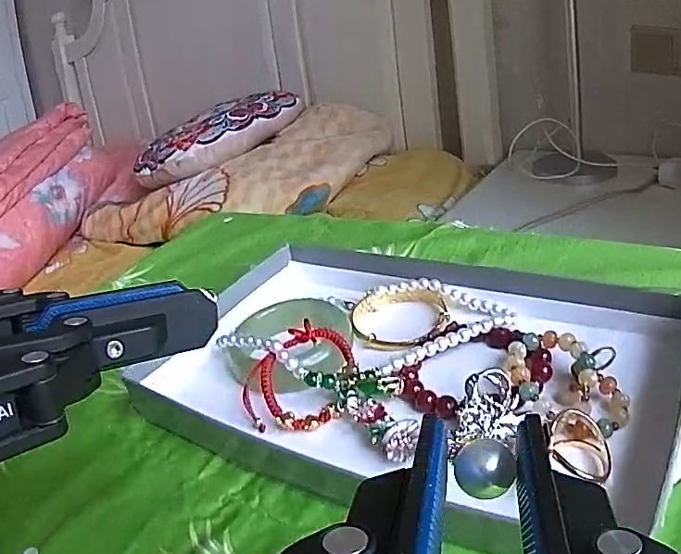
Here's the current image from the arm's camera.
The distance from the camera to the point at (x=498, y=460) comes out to 11.3 cm.
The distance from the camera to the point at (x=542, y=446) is 10.1 cm.
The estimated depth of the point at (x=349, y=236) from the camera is 49.5 cm.
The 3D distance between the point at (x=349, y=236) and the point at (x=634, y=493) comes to 33.6 cm.
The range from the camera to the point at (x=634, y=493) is 20.5 cm.
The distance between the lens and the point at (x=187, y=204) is 100.3 cm.
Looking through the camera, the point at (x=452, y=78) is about 108.0 cm away.
